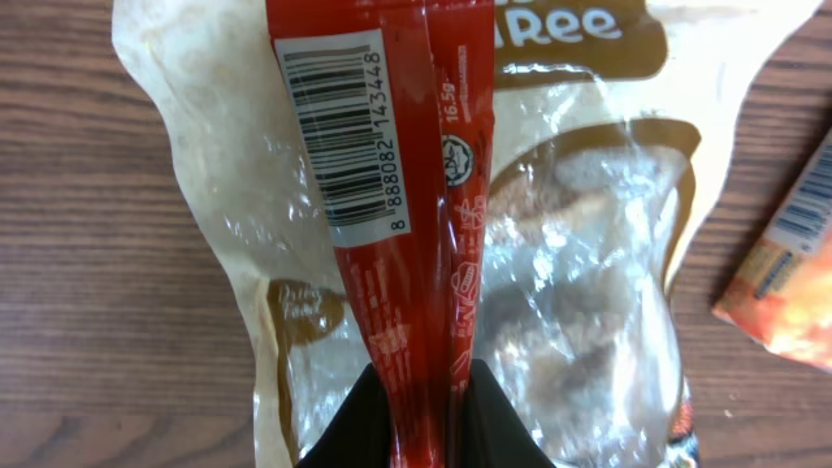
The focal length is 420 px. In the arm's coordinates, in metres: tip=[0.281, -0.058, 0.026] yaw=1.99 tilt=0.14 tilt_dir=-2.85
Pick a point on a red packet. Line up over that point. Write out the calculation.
Red packet: pixel (351, 44)
Going straight down, the gripper lands at: (413, 384)
Offset right in the image ≈ -0.009 m
Offset up in the image ≈ 0.069 m
Image right, in the arm's axes = (cos(yaw), sin(yaw)) = (cos(1.99), sin(1.99)) = (-0.407, 0.913)
Image up, in the arm's axes = (-sin(yaw), cos(yaw)) = (-0.913, -0.407)
Move = offset right × image right + offset up × image up = -0.009 × (-0.407, 0.913) + 0.069 × (-0.913, -0.407) = (-0.059, -0.036) m
Goal = tip + move = (0.281, -0.058) + (-0.059, -0.036) = (0.222, -0.094) m
Distance to move = √((-0.059)² + (-0.036)²) = 0.069 m
Lined up to begin with (within 0.02 m)? 0.069 ≥ 0.02, so no
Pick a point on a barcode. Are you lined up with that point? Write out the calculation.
Barcode: pixel (333, 65)
Going straight down, the gripper lands at: (413, 384)
Offset right in the image ≈ -0.012 m
Offset up in the image ≈ 0.066 m
Image right, in the arm's axes = (cos(yaw), sin(yaw)) = (cos(1.99), sin(1.99)) = (-0.407, 0.913)
Image up, in the arm's axes = (-sin(yaw), cos(yaw)) = (-0.913, -0.407)
Move = offset right × image right + offset up × image up = -0.012 × (-0.407, 0.913) + 0.066 × (-0.913, -0.407) = (-0.055, -0.038) m
Goal = tip + move = (0.281, -0.058) + (-0.055, -0.038) = (0.226, -0.096) m
Distance to move = √((-0.055)² + (-0.038)²) = 0.067 m
Lined up (within 0.02 m)? 0.067 ≥ 0.02, so no
